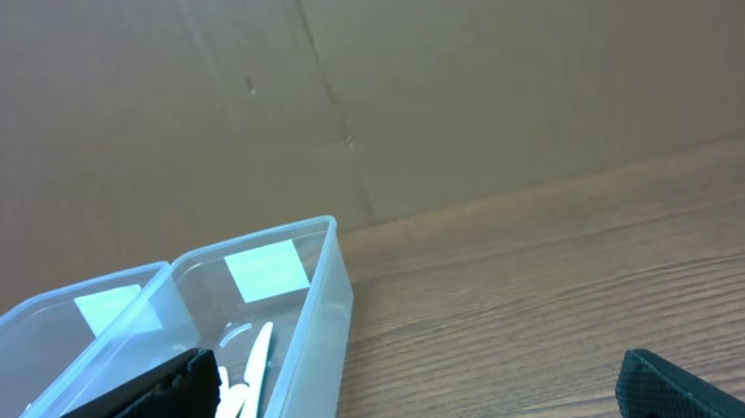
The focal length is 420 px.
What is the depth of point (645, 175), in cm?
54.7
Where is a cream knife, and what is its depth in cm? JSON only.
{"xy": [255, 368], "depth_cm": 40.7}
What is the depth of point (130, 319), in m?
0.37
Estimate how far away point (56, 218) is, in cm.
64.7
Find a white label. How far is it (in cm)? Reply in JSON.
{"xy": [267, 266], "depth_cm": 47.2}
